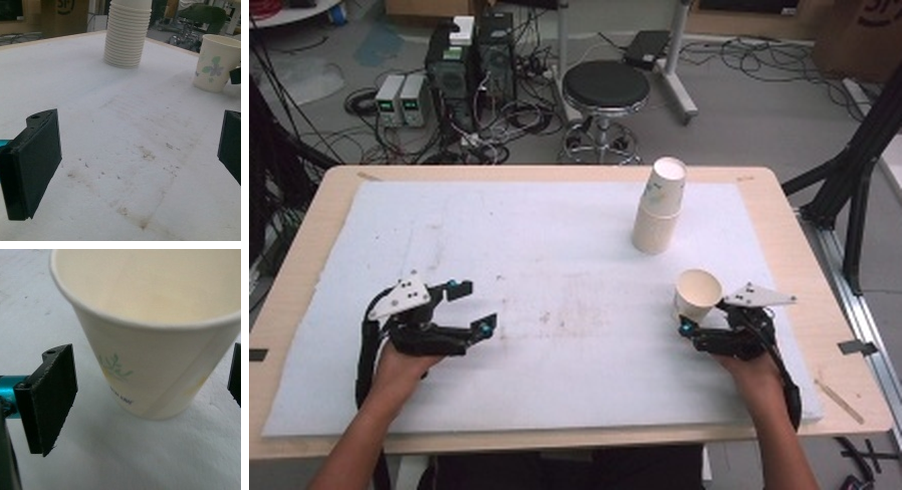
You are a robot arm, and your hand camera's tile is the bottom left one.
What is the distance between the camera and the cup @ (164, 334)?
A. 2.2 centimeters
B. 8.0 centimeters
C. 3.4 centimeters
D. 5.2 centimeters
D. 5.2 centimeters
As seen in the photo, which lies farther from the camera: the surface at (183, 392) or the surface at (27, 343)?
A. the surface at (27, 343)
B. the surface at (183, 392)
A. the surface at (27, 343)
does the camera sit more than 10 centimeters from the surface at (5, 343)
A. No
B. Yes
B. Yes
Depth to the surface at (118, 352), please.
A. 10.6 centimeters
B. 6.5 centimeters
B. 6.5 centimeters
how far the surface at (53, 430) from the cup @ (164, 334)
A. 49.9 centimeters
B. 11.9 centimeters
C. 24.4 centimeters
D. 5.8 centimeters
D. 5.8 centimeters
